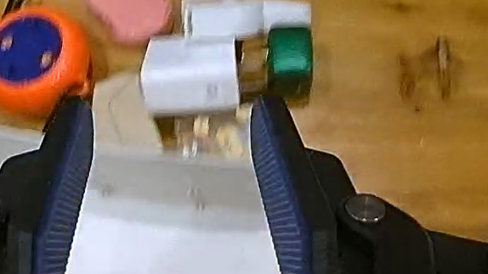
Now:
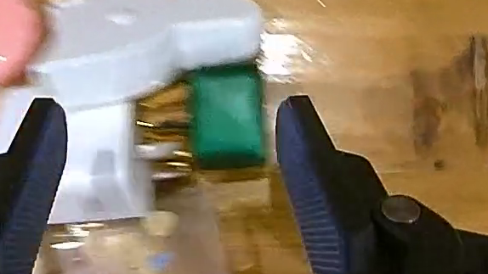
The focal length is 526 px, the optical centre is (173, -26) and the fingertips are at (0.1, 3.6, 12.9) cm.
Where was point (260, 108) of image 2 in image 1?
[310, 55]
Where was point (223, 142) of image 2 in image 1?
[287, 66]
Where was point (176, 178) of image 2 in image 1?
[253, 92]
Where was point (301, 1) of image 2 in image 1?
[332, 12]
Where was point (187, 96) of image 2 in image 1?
[265, 44]
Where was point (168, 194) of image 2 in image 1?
[250, 102]
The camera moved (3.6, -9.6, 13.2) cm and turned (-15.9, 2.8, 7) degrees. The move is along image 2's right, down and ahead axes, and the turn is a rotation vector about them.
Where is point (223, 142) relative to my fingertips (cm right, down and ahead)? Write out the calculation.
In image 1: (287, 66)
Lens distortion: small
Without the rotation = (287, 66) rotated by (15.9, -2.8, -7) degrees = (261, -94)
Parallax in y = -94 - 142 = -236 px
Pixels from centre = -94 - (-26) = -68 px
Depth = (focal length · move down - pixels from centre · move ahead) / parallax = (526 · (-9.6) - (-68) · 13.2) / (-236) = (-5049.6 - (-897.6)) / (-236) = -4152 / (-236) = 17.6 cm
Right of the camera ≈ 1.7 cm
Down from the camera ≈ 5.8 cm
Offset = (right, down, depth) - fingertips = (1.7, 5.8, 17.6) - (0.1, 3.6, 12.9) = (1.6, 2.2, 4.7) cm
Is that point where the fingertips would close? no
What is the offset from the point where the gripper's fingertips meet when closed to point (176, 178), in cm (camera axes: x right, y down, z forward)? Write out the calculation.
In image 1: (253, 92)
Lens distortion: noticeable, but triangulation still works here
Without the rotation = (253, 92) rotated by (15.9, -2.8, -7) degrees = (230, -65)
Parallax in y = -65 - 178 = -243 px
Pixels from centre = -65 - (-26) = -39 px
Depth = (focal length · move down - pixels from centre · move ahead) / parallax = (526 · (-9.6) - (-39) · 13.2) / (-243) = (-5049.6 - (-514.8)) / (-243) = -4534.8 / (-243) = 18.7 cm
Right of the camera ≈ 0.1 cm
Down from the camera ≈ 7.7 cm
Offset = (right, down, depth) - fingertips = (0.1, 7.7, 18.7) - (0.1, 3.6, 12.9) = (0.0, 4.1, 5.8) cm
Is that point where the fingertips would close? no
